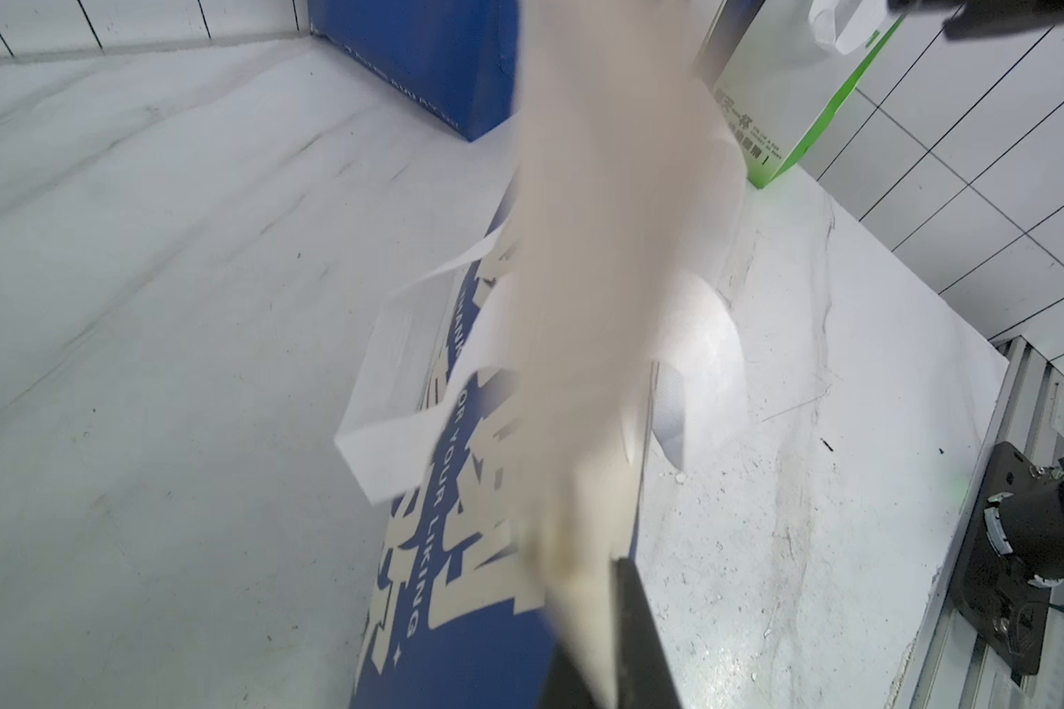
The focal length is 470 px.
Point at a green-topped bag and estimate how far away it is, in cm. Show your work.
Pixel: (822, 26)
Edge pixels: (754, 19), (856, 83)
Size in pixels = sqrt((856 - 754)^2 + (83 - 19)^2) = 120 px
Real size ≈ 12.4 cm
Depth = focal length * real size / size in pixels = 470 * 12.4 / 120 = 48.6 cm
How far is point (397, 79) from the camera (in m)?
0.429
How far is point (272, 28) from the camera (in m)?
0.438
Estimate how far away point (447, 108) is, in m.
0.424
